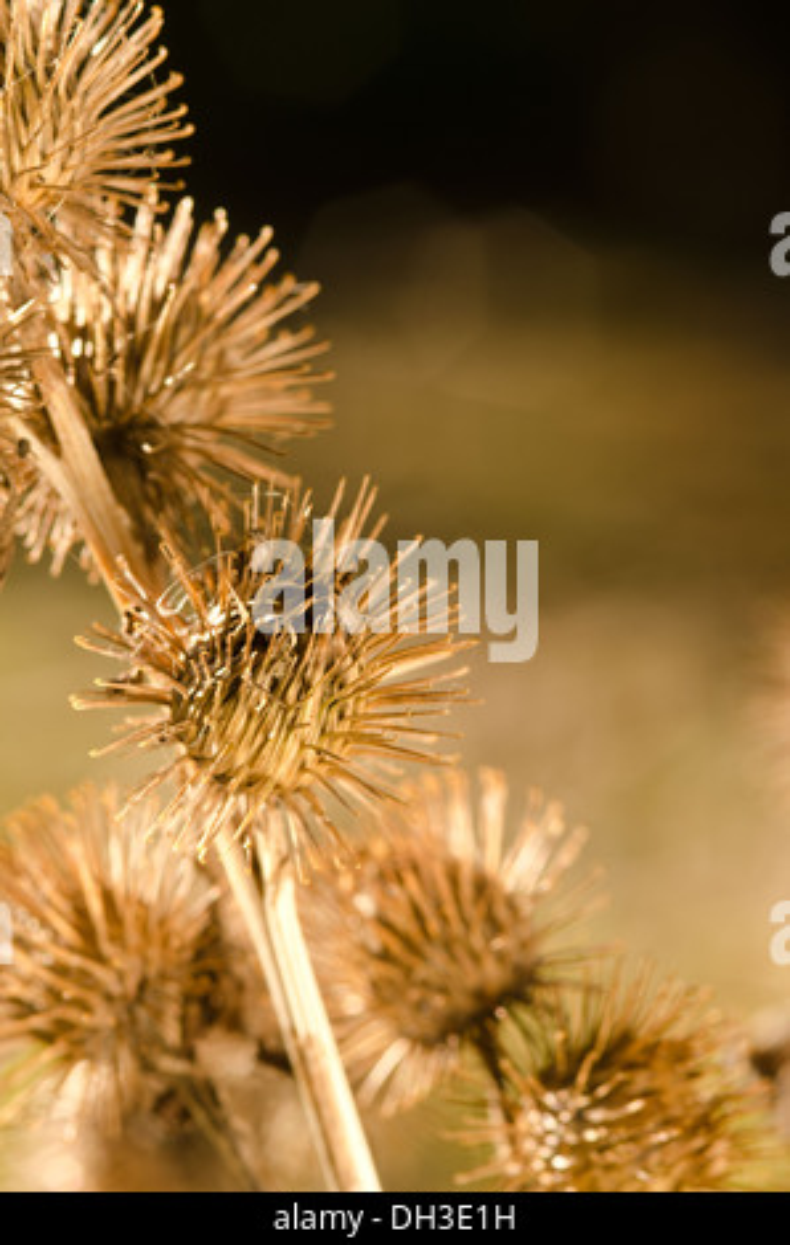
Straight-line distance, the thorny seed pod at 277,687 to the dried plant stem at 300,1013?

35 millimetres

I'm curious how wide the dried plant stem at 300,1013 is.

4 millimetres

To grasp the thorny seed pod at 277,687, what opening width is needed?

28 millimetres

